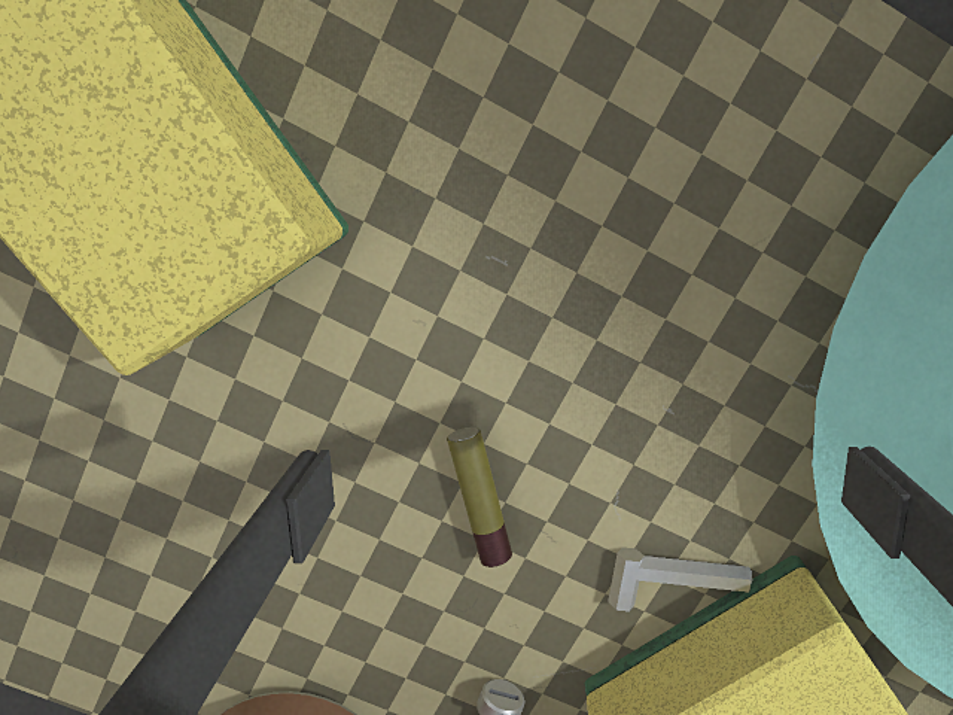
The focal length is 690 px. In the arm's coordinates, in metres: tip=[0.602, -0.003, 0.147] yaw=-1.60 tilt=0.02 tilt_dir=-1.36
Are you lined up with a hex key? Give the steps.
Hex key: pixel (670, 574)
Spot straight below the gripper: (561, 348)
Gap right in the picture ≈ 0.034 m
Gap up in the picture ≈ -0.073 m
Picture right, in the arm's axes = (cos(yaw), sin(yaw)) = (cos(-1.60), sin(-1.60)) = (-0.029, -1.000)
Picture up, in the arm's axes = (-sin(yaw), cos(yaw)) = (1.000, -0.029)
Move = gap right · picture right + gap up · picture up = 0.034 · (-0.029, -1.000) + (-0.073) · (1.000, -0.029) = (-0.074, -0.032) m
Goal = tip + move = (0.602, -0.003) + (-0.074, -0.032) = (0.528, -0.035) m
Distance to move = √((-0.074)² + (-0.032)²) = 0.081 m
Lined up (within 0.02 m)? 0.081 ≥ 0.02, so no
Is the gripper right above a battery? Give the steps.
Battery: pixel (480, 496)
Spot straight below the gripper: (561, 348)
Gap right in the picture ≈ -0.026 m
Gap up in the picture ≈ -0.043 m
Picture right, in the arm's axes = (cos(yaw), sin(yaw)) = (cos(-1.60), sin(-1.60)) = (-0.029, -1.000)
Picture up, in the arm's axes = (-sin(yaw), cos(yaw)) = (1.000, -0.029)
Move = gap right · picture right + gap up · picture up = -0.026 · (-0.029, -1.000) + (-0.043) · (1.000, -0.029) = (-0.042, 0.027) m
Goal = tip + move = (0.602, -0.003) + (-0.042, 0.027) = (0.560, 0.024) m
Distance to move = √((-0.042)² + 0.027²) = 0.050 m
Lined up (within 0.02 m)? 0.050 ≥ 0.02, so no
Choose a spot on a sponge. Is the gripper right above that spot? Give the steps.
Sponge: pixel (749, 659)
Spot straight below the gripper: (561, 348)
Gap right in the picture ≈ 0.054 m
Gap up in the picture ≈ -0.087 m
Picture right, in the arm's axes = (cos(yaw), sin(yaw)) = (cos(-1.60), sin(-1.60)) = (-0.029, -1.000)
Picture up, in the arm's axes = (-sin(yaw), cos(yaw)) = (1.000, -0.029)
Move = gap right · picture right + gap up · picture up = 0.054 · (-0.029, -1.000) + (-0.087) · (1.000, -0.029) = (-0.089, -0.051) m
Goal = tip + move = (0.602, -0.003) + (-0.089, -0.051) = (0.513, -0.054) m
Distance to move = √((-0.089)² + (-0.051)²) = 0.103 m
Lined up (within 0.02 m)? 0.103 ≥ 0.02, so no
